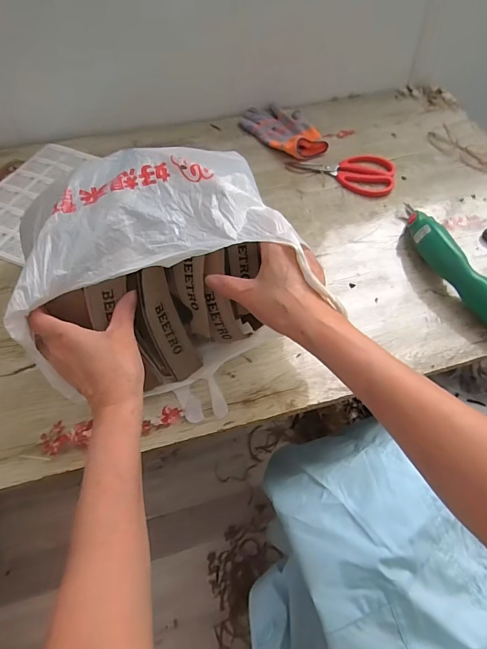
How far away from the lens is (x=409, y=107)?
2.574ft

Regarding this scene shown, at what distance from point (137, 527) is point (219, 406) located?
0.157m

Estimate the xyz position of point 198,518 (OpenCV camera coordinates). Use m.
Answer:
(-0.102, 0.442, 0.845)

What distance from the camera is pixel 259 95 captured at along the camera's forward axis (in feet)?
2.498

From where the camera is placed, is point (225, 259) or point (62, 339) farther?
point (225, 259)

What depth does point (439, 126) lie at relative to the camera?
0.739 metres

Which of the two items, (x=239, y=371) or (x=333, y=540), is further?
(x=239, y=371)

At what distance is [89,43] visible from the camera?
68.3cm

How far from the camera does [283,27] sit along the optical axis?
2.262ft

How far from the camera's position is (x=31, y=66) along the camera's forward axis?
68.7cm

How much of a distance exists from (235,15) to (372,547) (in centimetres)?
86.6

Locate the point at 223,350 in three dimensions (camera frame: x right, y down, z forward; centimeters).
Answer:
(-2.5, 3.3, 46.4)

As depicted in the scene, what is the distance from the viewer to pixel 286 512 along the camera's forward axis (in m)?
0.415

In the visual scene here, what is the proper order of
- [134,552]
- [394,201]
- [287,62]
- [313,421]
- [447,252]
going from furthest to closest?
[313,421] → [287,62] → [394,201] → [447,252] → [134,552]

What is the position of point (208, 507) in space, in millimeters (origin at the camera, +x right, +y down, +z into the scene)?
(-80, 423, 857)

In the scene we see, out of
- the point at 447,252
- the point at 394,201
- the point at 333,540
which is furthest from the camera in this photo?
the point at 394,201

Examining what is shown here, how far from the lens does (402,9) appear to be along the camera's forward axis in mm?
695

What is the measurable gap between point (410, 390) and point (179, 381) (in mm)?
255

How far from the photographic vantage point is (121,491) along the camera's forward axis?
0.283 metres

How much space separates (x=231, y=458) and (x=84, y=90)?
2.806 feet

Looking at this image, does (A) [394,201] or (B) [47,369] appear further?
(A) [394,201]

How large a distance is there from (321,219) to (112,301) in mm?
375

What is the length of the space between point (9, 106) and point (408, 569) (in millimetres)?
951
